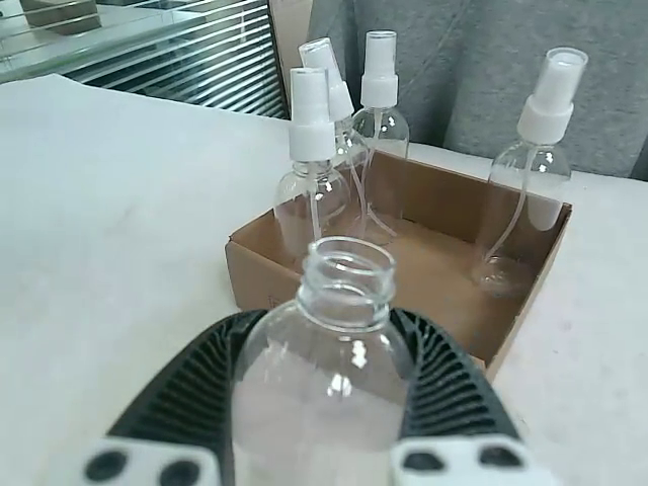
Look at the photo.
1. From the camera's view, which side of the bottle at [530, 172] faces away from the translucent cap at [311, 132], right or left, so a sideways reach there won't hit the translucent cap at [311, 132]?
right
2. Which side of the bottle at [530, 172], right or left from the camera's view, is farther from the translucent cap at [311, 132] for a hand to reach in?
right
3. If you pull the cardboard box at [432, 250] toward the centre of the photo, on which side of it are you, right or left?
left
